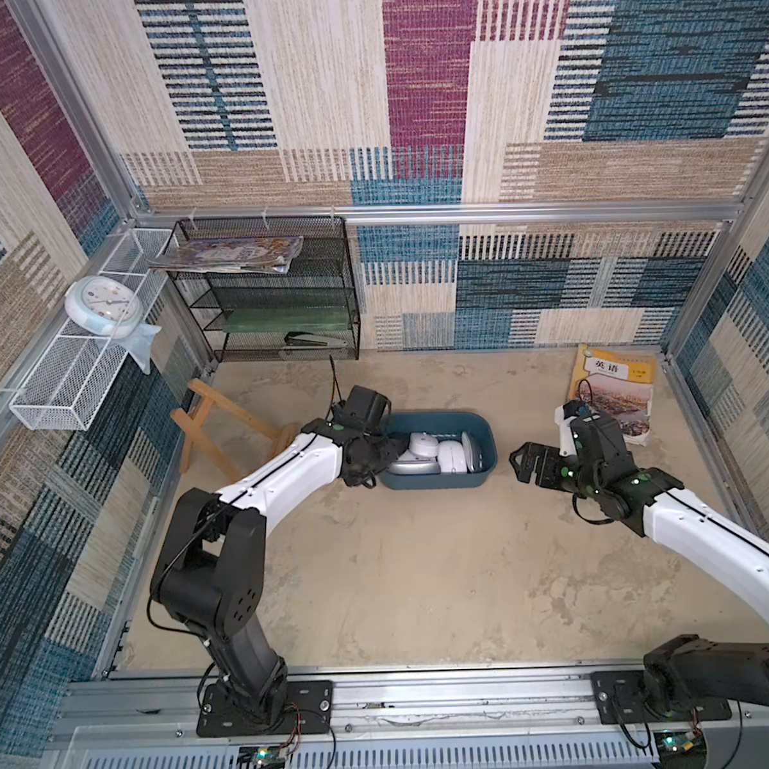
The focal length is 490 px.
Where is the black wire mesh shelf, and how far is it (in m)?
(308, 311), 1.138 m
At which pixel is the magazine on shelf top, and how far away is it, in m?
(229, 250), 0.918 m
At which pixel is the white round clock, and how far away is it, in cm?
(105, 304), 76.2 cm
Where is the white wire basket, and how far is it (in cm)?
(111, 303), 76.7 cm
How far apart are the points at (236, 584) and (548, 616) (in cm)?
57.9
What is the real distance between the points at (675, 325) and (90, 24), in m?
1.269
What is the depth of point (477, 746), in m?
0.718
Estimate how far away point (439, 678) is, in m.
0.802
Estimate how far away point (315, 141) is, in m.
0.857
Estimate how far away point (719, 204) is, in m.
0.956
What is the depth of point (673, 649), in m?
0.662
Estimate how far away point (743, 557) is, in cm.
48.9
